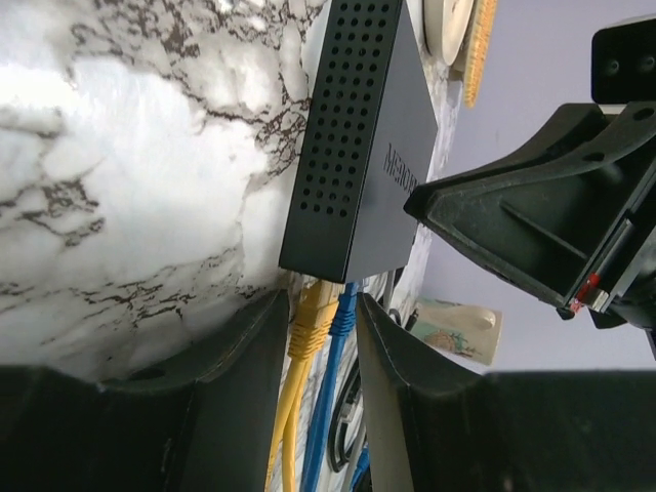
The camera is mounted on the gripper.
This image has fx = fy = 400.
Query: How far back from the spot at pixel (183, 147) is the spot at pixel (542, 182) along the optical axis? Use centimetres. No need to be exact. Answer in a sentence.
Result: The spot at pixel (542, 182) is more remote from the camera than the spot at pixel (183, 147) by 9 centimeters.
Query: How far back from the spot at pixel (110, 50) is the spot at pixel (247, 79) along the optical axis? Use centimetres. No need to be exact. Answer in a sentence.
Result: The spot at pixel (247, 79) is more remote from the camera than the spot at pixel (110, 50) by 4 centimeters.
Query: How far back from the spot at pixel (153, 59) is the spot at pixel (278, 215) along the optical axis? Use centimetres. No need to be exact. Answer in a sentence.
Result: The spot at pixel (278, 215) is more remote from the camera than the spot at pixel (153, 59) by 6 centimeters.
Query: depth from camera for the spot at pixel (171, 131)
Use centimetres. No need to be exact. Answer in a sentence.
Result: Measured from the camera, the spot at pixel (171, 131) is 8 centimeters away.
Query: Determine the distance from the spot at pixel (153, 59) to the spot at pixel (183, 147). Use centimetres. No need to be exact. Answer in a sentence.
Result: The spot at pixel (153, 59) and the spot at pixel (183, 147) sit about 2 centimeters from each other.
